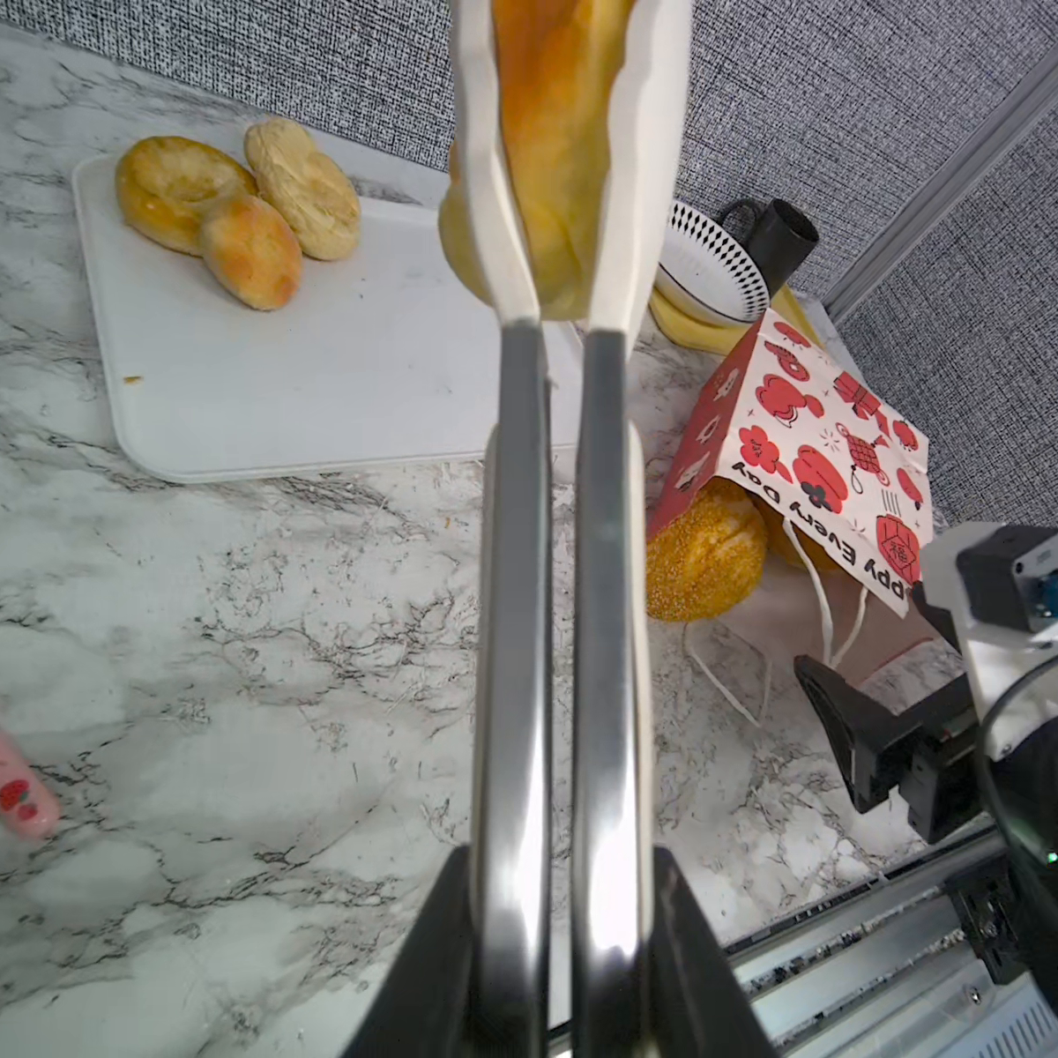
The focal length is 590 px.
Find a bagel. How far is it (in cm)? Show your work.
Position in the image: (175, 178)
Edges: (138, 231), (213, 147)
Span in the image = √((213 − 138)² + (231 − 147)²) = 113 px
True span ≈ 8.0 cm
Depth = focal length × true span / span in the image = 590 × 8.0 / 113 = 41.8 cm
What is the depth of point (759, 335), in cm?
50.8
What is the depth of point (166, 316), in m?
0.39
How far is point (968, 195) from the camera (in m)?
0.81
